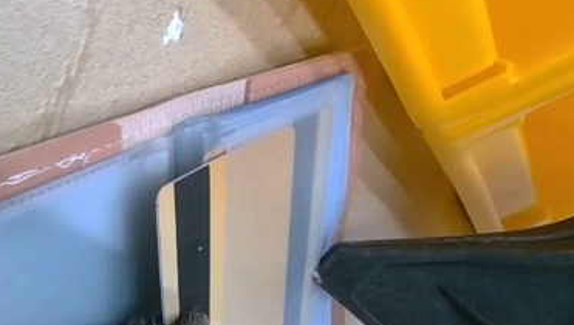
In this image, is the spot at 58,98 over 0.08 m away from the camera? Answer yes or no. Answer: yes
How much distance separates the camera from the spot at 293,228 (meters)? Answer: approximately 0.190 m
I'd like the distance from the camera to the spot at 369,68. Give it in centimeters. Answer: approximately 22.9 cm
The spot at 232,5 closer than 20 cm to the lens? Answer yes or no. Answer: yes
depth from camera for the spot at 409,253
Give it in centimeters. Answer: approximately 19.8 cm
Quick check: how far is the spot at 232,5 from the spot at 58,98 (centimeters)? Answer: approximately 5.7 cm
